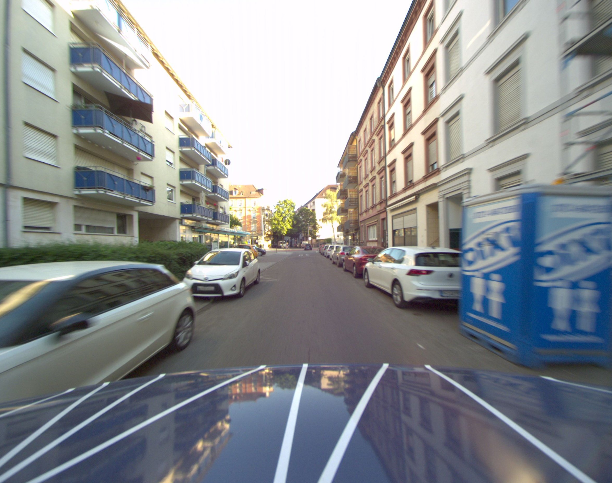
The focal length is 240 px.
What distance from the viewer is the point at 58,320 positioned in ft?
8.98

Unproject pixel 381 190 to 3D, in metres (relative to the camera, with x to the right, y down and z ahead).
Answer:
(6.51, -4.38, 20.64)

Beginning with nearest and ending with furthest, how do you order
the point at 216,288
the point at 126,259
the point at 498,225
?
the point at 498,225, the point at 216,288, the point at 126,259

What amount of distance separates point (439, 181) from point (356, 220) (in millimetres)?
18031

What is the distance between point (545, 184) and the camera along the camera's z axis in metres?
6.40

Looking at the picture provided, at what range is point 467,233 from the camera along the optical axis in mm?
3781

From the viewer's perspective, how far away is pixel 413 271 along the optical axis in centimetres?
524

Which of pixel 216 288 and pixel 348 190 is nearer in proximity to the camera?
pixel 216 288

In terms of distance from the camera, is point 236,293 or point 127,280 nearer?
point 127,280

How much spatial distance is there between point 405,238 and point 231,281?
40.4ft

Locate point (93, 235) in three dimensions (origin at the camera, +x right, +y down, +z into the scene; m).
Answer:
(-11.04, -0.32, 12.32)

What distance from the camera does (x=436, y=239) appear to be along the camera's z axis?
12.8m

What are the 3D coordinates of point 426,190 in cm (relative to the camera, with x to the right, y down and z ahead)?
(618, -260, 1234)

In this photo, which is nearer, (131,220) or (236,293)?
(236,293)

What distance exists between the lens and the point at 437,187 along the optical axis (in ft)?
37.7

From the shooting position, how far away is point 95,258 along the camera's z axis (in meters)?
6.83

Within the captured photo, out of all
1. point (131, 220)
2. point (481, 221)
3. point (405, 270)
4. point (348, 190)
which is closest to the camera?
point (481, 221)

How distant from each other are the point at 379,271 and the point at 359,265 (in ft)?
10.1

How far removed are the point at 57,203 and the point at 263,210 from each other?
2433 inches

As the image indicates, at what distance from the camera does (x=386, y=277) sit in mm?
6204

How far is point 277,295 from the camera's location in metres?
7.88

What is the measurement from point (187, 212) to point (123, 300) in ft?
60.6

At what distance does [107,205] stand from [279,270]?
32.6 ft
